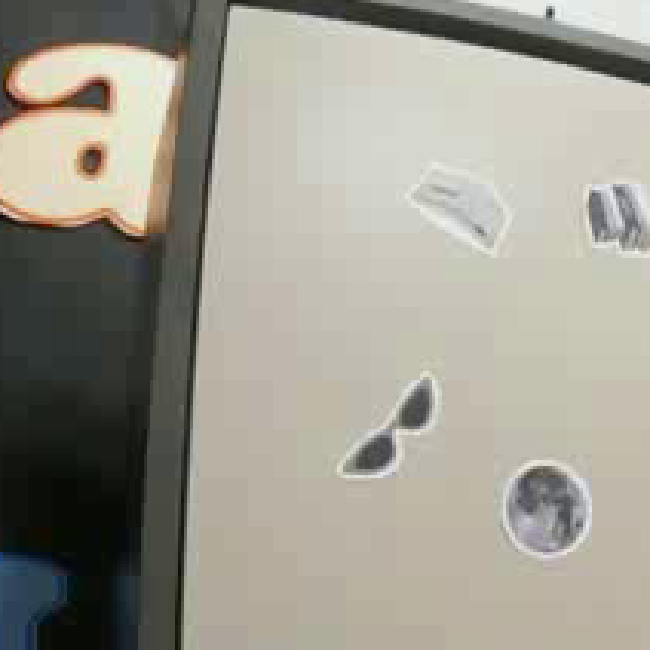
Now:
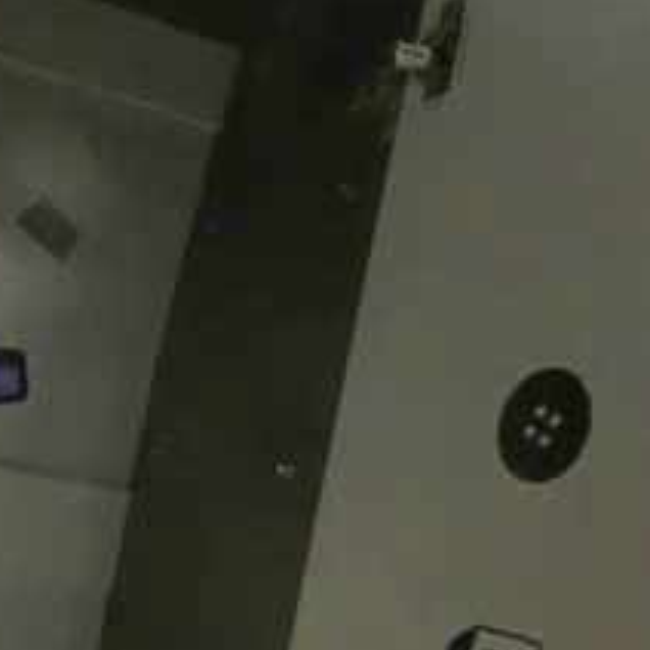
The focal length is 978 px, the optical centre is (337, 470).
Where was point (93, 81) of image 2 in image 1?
hidden
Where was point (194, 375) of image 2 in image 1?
hidden
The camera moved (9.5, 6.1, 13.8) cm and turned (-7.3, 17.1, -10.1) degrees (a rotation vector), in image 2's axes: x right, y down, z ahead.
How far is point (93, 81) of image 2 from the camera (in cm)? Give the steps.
Same point in image 1: hidden, so can't triangulate
Estimated depth ≈ 62.1 cm
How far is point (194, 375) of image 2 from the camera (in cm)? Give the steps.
Same point in image 1: hidden, so can't triangulate
Estimated depth ≈ 59.4 cm
